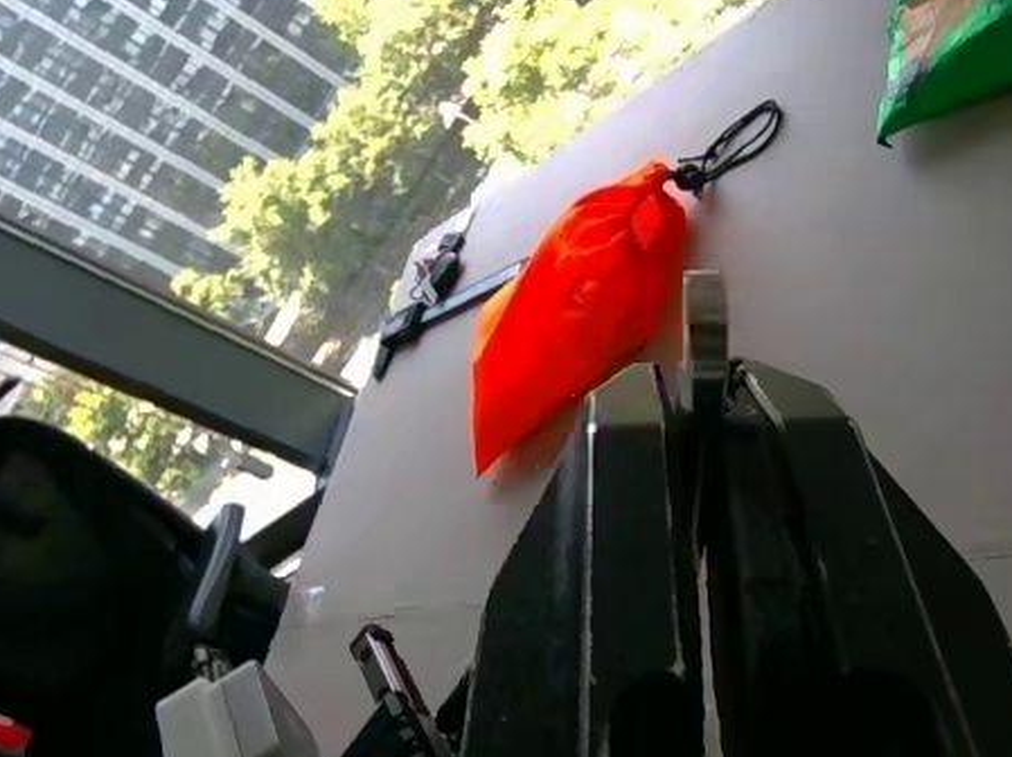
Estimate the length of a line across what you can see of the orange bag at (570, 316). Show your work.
True span ~ 18.3 cm
Opposite edges: (474, 425), (675, 199)
Span in the image = sqrt((675 - 474)**2 + (425 - 199)**2) = 302 px
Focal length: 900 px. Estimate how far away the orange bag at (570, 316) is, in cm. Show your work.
Depth = focal length * true span / span in the image = 900 * 18.3 / 302 = 54.5 cm
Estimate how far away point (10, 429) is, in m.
1.08
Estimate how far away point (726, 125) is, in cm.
55.7
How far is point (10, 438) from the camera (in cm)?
108.0
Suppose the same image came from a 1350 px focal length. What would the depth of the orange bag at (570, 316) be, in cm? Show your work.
Depth = focal length * true span / span in the image = 1350 * 18.3 / 302 = 81.8 cm
